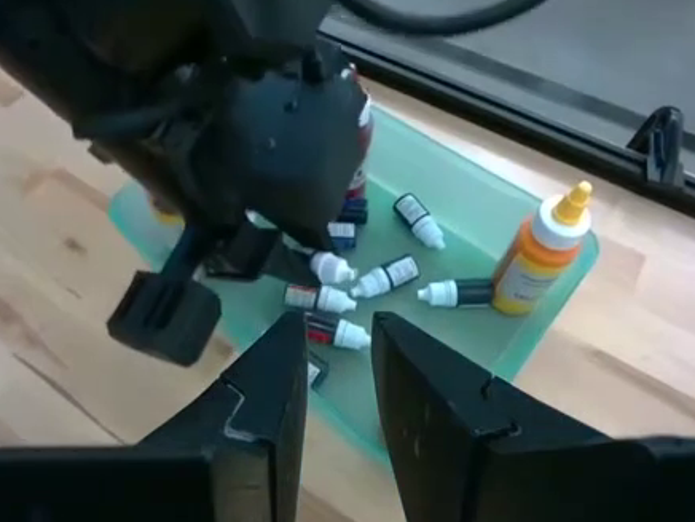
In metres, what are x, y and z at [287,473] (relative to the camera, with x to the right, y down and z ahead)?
(-0.008, 0.029, 0.070)

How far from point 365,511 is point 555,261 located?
180mm

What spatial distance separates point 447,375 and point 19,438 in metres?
0.332

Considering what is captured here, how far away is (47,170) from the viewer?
41.3 cm

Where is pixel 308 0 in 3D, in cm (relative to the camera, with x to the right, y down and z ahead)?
(-1.3, -8.3, 16.3)

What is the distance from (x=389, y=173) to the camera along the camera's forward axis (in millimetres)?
429

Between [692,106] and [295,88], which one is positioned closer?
[295,88]

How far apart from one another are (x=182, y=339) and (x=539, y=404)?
0.175 meters

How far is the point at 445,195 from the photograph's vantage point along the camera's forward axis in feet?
1.377

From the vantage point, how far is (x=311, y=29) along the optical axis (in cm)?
16.7

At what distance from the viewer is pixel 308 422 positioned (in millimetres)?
325

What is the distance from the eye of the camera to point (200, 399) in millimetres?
68

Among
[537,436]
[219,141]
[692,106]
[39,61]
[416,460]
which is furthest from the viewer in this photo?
[692,106]

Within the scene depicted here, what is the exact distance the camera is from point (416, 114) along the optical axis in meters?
0.464

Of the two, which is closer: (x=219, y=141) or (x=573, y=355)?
(x=219, y=141)

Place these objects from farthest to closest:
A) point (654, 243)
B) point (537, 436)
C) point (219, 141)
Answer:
point (654, 243) → point (219, 141) → point (537, 436)

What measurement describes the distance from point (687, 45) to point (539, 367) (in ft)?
6.630

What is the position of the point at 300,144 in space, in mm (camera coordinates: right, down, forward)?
(-19, -46, 203)

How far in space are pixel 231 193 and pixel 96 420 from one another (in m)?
0.196

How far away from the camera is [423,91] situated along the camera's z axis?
0.467m

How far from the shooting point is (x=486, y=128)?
458mm

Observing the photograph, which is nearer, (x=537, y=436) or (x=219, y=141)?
(x=537, y=436)

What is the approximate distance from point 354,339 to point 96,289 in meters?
0.190
